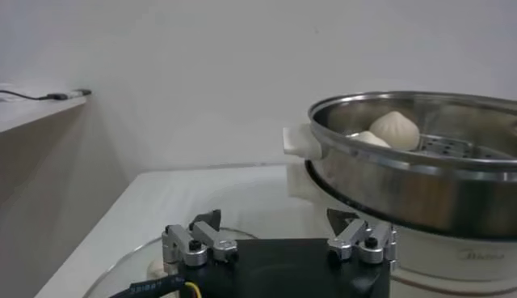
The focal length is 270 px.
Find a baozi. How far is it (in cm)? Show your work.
Position in the image: (392, 127)
Endpoints: (379, 118), (417, 145)
Apparent size = sqrt((417 - 379)^2 + (145 - 118)^2) = 47 px
Real size ≈ 6.9 cm
Depth = focal length * real size / apparent size = 270 * 6.9 / 47 = 39.6 cm
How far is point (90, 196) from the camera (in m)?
0.742
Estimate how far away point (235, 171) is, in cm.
68.8
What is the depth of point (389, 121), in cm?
40.5
